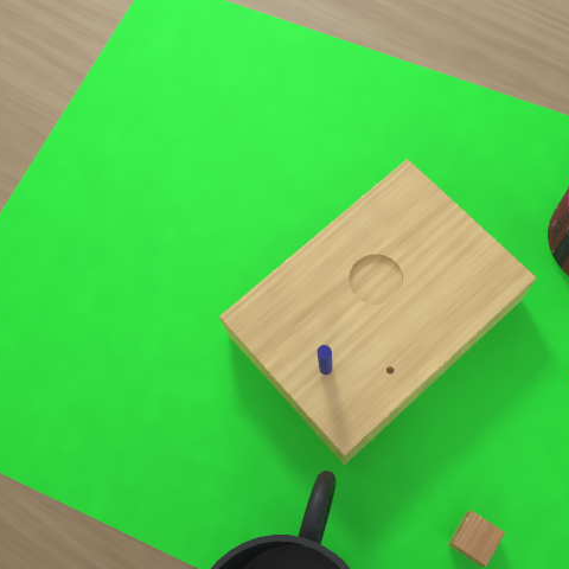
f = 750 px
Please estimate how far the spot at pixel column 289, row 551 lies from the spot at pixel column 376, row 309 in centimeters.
15.0 centimetres

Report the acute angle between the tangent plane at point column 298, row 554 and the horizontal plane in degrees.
0 degrees

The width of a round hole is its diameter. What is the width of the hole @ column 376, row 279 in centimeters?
3.3 centimetres

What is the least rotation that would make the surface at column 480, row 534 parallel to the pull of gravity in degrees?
90 degrees

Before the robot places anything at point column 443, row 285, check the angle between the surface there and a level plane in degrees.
0 degrees

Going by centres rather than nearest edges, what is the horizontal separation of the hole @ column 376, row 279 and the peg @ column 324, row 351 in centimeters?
6.3 centimetres

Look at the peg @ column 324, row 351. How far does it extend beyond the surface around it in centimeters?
3.7 centimetres

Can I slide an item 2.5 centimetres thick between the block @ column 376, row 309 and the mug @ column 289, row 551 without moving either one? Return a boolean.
False

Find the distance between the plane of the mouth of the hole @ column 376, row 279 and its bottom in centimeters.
0.4 centimetres

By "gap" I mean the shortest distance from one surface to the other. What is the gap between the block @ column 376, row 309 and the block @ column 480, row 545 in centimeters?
6.8 centimetres

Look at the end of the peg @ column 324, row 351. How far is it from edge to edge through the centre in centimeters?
0.8 centimetres

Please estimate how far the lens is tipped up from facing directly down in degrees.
21 degrees

